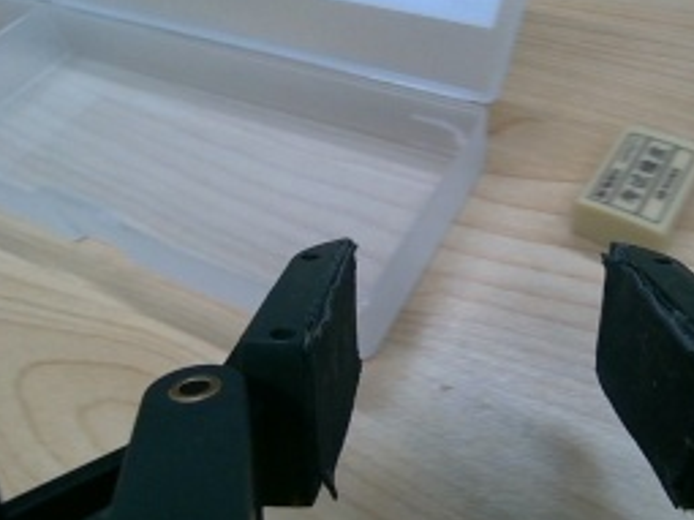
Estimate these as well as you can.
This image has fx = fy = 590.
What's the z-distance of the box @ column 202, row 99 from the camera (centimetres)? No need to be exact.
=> 20 cm
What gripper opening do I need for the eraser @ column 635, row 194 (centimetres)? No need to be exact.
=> 2 cm
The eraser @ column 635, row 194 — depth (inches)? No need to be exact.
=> 6 in
